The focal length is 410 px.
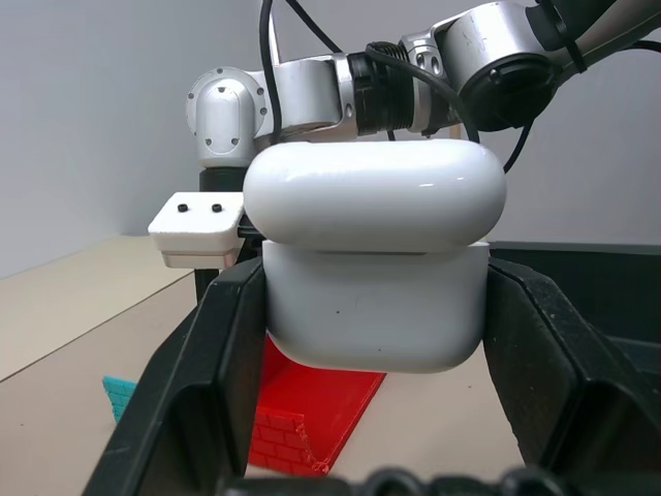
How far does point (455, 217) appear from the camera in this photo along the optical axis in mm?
72

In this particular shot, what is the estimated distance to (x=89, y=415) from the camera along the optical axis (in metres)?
0.266

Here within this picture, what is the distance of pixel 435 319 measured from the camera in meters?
0.085

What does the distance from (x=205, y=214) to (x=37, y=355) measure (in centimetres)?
30.4

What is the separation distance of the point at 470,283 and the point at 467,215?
0.019m

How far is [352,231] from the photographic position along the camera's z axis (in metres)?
0.077

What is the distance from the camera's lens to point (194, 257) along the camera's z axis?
205 millimetres

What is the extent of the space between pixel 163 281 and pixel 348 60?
422 millimetres

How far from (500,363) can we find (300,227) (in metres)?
0.049

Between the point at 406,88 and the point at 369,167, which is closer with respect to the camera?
the point at 369,167

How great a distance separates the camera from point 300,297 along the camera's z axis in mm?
88

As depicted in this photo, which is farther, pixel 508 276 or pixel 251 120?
pixel 251 120

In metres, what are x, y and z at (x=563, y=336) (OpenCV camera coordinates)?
(0.036, 0.014, 0.063)

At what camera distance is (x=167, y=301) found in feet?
1.605

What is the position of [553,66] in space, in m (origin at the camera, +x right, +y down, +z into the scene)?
(0.137, -0.114, 0.248)

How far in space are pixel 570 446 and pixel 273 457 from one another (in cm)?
16.2

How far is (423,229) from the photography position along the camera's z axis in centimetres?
7.4

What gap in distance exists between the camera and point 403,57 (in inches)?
10.30

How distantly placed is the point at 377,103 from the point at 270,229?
8.51 inches

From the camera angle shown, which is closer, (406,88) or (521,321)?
(521,321)

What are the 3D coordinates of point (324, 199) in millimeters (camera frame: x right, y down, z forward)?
(-1, -9, 74)
